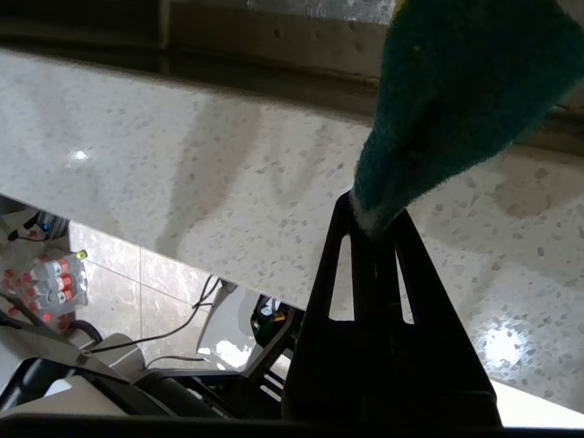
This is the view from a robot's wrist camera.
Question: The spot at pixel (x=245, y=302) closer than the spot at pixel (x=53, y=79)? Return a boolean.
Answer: False

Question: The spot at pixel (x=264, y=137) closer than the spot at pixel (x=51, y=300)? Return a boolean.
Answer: True

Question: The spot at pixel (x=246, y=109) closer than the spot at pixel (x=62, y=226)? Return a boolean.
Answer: True

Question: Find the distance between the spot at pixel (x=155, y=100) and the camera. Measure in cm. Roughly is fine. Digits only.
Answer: 21

